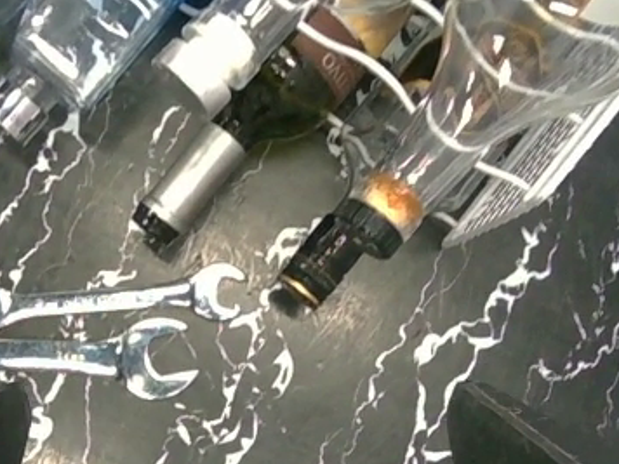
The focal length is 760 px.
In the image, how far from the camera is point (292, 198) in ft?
1.532

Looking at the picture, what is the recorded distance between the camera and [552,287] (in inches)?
18.93

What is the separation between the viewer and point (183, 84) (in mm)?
297

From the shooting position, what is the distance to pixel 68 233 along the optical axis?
44.5cm

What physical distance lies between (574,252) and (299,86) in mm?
207

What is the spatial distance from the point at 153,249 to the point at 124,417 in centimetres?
10.2

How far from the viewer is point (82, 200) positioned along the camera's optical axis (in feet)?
1.473

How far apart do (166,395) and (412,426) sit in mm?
150

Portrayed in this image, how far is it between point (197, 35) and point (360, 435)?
26.0 centimetres

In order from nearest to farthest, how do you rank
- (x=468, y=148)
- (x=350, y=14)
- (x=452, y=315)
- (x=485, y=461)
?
(x=485, y=461), (x=468, y=148), (x=350, y=14), (x=452, y=315)

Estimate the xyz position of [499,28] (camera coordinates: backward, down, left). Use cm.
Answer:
(-31.1, -7.9, -7.4)

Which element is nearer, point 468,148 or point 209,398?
point 468,148

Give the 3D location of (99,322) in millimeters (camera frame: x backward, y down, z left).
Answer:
(-439, 54, 126)

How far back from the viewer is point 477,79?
31.5 centimetres

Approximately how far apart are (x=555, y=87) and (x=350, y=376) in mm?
212

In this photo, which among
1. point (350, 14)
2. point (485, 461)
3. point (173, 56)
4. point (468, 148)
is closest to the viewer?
point (485, 461)

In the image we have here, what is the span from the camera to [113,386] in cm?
43.4

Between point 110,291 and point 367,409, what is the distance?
0.170 metres

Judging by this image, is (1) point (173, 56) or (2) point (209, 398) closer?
(1) point (173, 56)

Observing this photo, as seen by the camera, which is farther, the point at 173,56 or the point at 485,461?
the point at 173,56

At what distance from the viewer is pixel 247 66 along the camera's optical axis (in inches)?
12.30

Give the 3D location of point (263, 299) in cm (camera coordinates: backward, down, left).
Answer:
(-45.5, 4.2, 2.9)

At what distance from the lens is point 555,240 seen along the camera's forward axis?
19.11 inches
